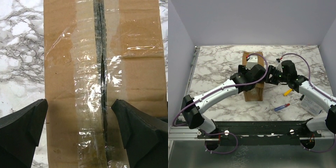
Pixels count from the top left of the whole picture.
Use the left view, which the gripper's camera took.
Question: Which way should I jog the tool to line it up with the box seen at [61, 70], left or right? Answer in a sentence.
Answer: Pretty sure it's left.

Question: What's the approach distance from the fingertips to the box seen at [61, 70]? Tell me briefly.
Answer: 36 mm forward.

